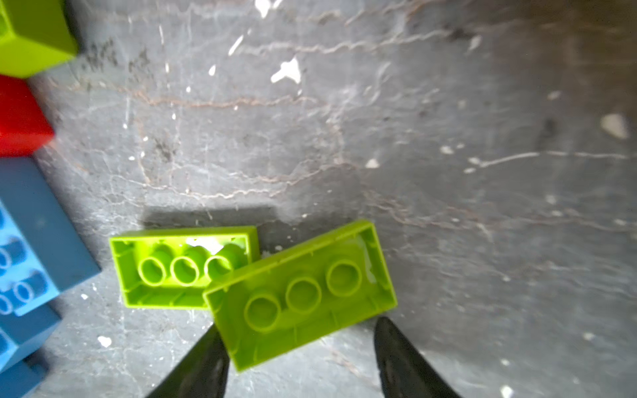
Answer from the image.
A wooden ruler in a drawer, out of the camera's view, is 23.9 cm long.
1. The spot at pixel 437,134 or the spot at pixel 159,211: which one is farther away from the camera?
the spot at pixel 159,211
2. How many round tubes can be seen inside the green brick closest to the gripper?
Three round tubes.
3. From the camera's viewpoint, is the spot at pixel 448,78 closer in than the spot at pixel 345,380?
yep
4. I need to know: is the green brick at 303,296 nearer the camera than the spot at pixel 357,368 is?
yep
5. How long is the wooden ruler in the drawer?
The wooden ruler is 23.9 cm long.
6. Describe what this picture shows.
Green, red and blue toy bricks lie on a grey, marbled surface, with upturned green ones near the dark tips of a gripper.
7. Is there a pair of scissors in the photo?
No, there are no scissors in the photo.
